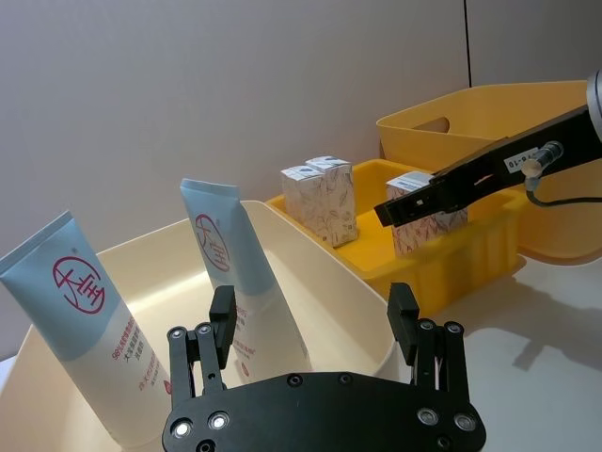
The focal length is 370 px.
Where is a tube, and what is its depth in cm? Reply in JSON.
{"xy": [55, 277], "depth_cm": 20.3}
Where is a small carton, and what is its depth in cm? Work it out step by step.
Location: (340, 204)
Edges: (326, 156), (350, 240)
Size in pixels = sqrt((350 - 326)^2 + (240 - 156)^2) = 87 px
Actual size: about 10.6 cm
Distance from the camera = focal length * actual size / size in pixels = 370 * 10.6 / 87 = 45.1 cm
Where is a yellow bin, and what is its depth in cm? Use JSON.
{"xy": [456, 263], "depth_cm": 30.5}
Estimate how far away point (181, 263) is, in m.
0.473
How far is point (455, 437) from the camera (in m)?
0.103
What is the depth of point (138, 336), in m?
0.249
